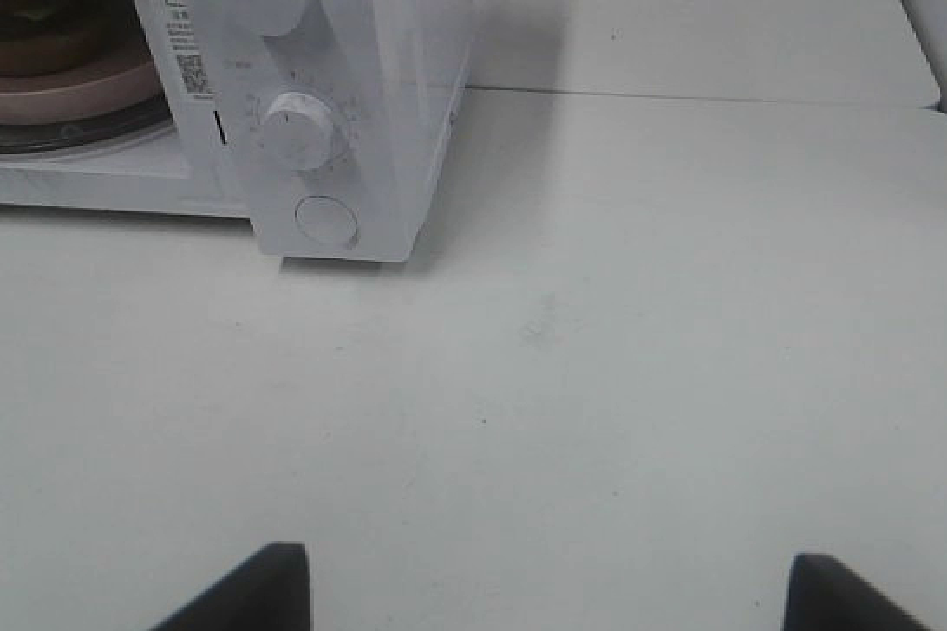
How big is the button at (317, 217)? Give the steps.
True span: about 3.7 cm
Opposite edges: (295, 210), (358, 231)
Span in the image = sqrt((358 - 295)^2 + (231 - 210)^2) = 66 px
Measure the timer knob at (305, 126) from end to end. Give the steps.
True span: about 4.0 cm
Opposite edges: (274, 158), (327, 105)
Span in the image = sqrt((327 - 274)^2 + (158 - 105)^2) = 75 px
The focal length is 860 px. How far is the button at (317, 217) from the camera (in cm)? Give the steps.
Distance = focal length * true span / span in the image = 860 * 3.7 / 66 = 48.2 cm
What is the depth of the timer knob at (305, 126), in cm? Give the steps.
Distance = focal length * true span / span in the image = 860 * 4.0 / 75 = 45.9 cm
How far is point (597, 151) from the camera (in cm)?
63.9
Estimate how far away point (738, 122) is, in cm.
66.5
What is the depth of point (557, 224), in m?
0.579
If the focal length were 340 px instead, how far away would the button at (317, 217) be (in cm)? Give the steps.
Distance = focal length * true span / span in the image = 340 * 3.7 / 66 = 19.1 cm
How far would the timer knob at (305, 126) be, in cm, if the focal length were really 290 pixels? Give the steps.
Distance = focal length * true span / span in the image = 290 * 4.0 / 75 = 15.5 cm
